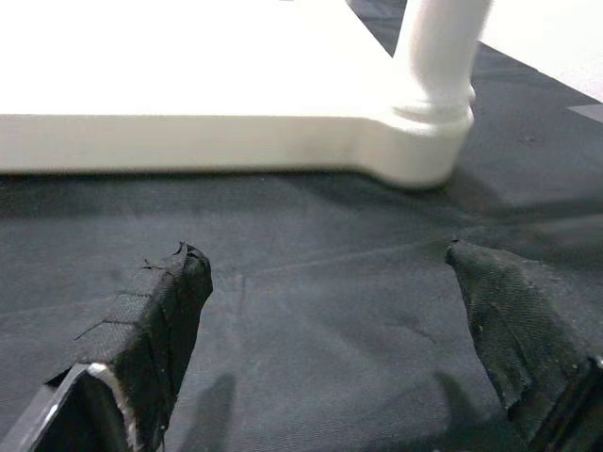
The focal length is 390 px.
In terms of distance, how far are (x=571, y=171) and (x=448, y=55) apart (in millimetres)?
130

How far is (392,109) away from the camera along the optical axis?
227mm

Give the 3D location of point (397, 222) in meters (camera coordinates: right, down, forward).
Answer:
(0.051, -0.002, 0.208)

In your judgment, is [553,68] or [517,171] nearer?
[517,171]

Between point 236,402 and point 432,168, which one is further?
point 432,168

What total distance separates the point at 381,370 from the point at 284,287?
0.178 ft

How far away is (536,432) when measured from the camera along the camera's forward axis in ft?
0.228

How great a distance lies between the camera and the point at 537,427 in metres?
0.070

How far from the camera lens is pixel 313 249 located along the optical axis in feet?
0.627

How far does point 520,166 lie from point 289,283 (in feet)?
0.625

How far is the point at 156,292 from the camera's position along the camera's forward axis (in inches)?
2.94

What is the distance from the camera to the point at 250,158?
0.239 meters

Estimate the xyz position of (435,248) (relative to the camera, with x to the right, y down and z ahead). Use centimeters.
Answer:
(6.7, 1.1, 19.5)

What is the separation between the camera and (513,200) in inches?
8.97

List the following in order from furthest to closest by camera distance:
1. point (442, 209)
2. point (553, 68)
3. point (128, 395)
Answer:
point (553, 68) → point (442, 209) → point (128, 395)

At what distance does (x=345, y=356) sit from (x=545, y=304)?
0.090 meters

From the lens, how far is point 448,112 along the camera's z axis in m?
0.222

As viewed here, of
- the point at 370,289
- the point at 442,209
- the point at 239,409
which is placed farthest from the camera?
the point at 442,209

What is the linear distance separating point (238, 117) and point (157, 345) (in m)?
0.175

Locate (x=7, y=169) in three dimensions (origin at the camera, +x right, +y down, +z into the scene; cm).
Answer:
(-17.5, -3.3, 22.3)

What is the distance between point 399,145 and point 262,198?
8.8 cm

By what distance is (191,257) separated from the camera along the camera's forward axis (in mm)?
92

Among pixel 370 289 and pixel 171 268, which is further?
pixel 370 289
